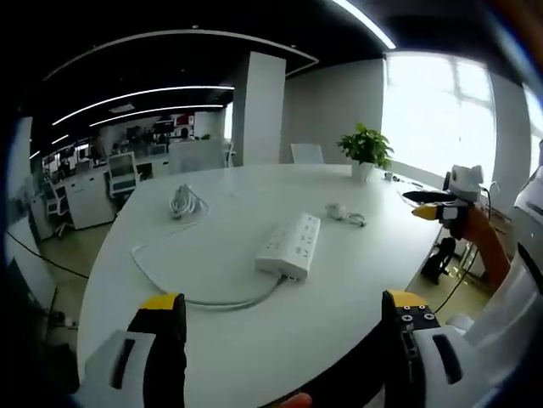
how wide the wide white power strip seen at (285,255) is in inches? Tell me briefly.
Answer:
The wide white power strip seen at (285,255): about 3.5 inches.
How far from the camera would you say the wide white power strip seen at (285,255) is in inches? Tell me briefly.
Answer:
Estimated at 11.6 inches.
